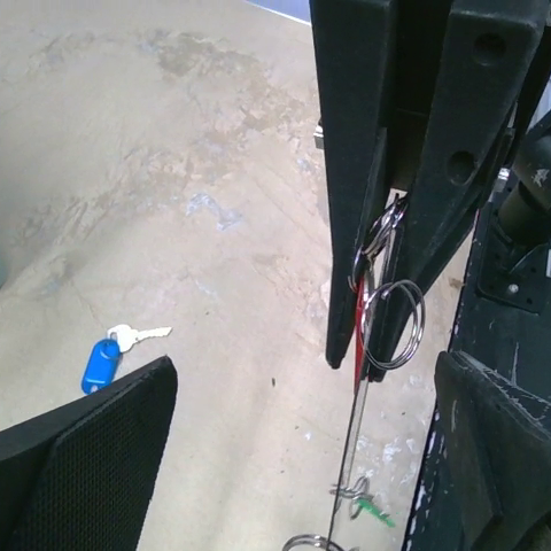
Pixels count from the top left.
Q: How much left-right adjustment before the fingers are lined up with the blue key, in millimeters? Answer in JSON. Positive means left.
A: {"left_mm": 185}
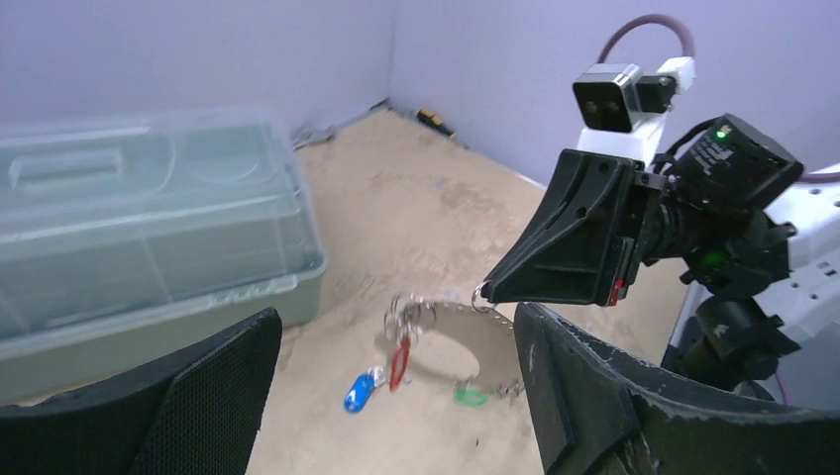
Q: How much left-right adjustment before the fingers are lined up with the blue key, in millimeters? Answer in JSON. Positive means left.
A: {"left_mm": 65}
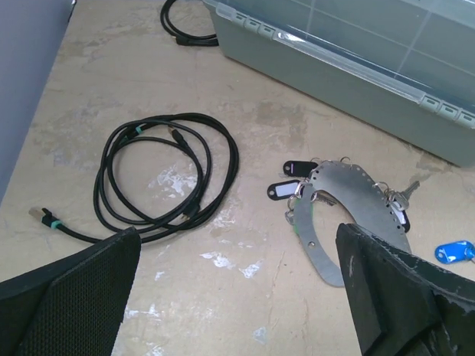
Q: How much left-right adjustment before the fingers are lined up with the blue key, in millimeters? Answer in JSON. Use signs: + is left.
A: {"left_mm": -240}
